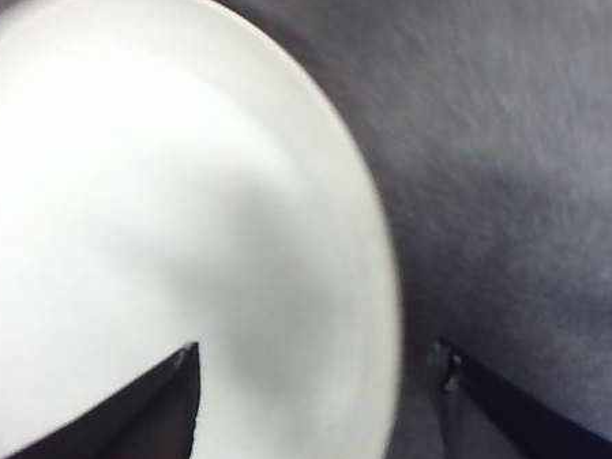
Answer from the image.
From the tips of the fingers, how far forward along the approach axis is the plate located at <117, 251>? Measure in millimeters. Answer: 83
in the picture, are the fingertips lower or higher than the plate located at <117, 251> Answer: lower
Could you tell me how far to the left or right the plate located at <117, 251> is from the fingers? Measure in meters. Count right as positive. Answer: -0.068
